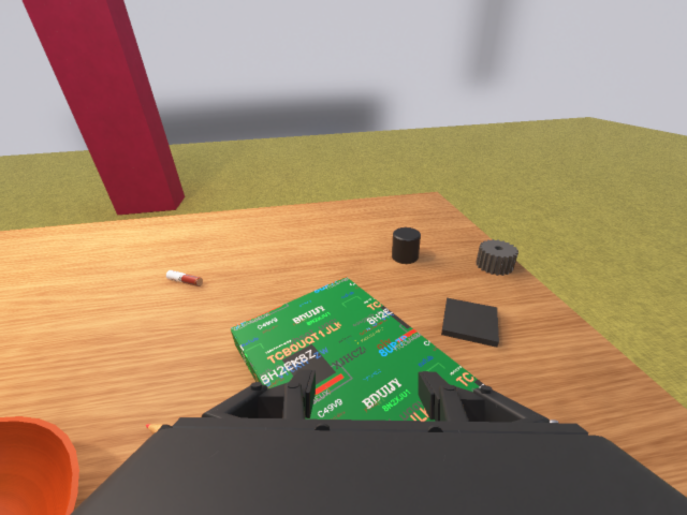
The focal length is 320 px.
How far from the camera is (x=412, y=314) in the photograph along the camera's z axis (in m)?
0.310

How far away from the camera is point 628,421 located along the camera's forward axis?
216 millimetres

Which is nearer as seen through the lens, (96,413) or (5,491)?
(5,491)

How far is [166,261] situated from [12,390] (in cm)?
18.8

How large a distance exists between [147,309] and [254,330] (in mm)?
141

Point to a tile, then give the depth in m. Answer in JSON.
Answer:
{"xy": [471, 322], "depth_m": 0.290}

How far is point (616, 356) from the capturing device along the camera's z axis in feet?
0.856

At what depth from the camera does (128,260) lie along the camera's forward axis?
0.414m

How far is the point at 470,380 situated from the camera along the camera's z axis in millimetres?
222

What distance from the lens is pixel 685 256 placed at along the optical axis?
63.90 inches

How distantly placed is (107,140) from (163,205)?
19.81 inches

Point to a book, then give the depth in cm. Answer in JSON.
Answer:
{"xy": [346, 354], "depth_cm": 24.5}

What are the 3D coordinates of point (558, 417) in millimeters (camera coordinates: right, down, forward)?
(147, 110, 219)

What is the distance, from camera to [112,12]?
175.3cm

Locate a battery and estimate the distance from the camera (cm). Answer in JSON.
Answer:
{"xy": [185, 278], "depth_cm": 35.9}

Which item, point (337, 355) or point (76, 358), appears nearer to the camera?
point (337, 355)

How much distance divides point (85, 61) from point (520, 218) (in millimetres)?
2742

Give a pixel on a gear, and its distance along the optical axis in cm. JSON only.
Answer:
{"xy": [496, 256], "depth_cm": 34.9}

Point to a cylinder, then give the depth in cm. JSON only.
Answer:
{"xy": [406, 245], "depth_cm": 37.0}

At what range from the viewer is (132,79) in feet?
6.235

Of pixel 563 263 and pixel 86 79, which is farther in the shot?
pixel 86 79

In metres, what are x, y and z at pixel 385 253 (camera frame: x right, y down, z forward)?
(0.054, -0.005, 0.407)
